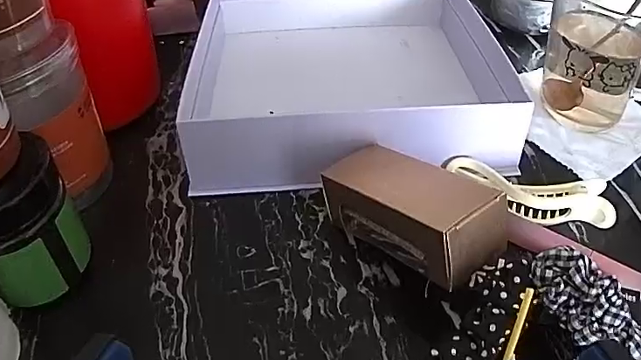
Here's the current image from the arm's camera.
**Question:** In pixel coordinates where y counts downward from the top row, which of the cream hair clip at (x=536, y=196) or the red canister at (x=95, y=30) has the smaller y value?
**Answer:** The red canister

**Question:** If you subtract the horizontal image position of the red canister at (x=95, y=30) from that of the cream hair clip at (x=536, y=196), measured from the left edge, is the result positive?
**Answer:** Yes

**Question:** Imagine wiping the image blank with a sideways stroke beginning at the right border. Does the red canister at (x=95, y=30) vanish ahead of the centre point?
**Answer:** No

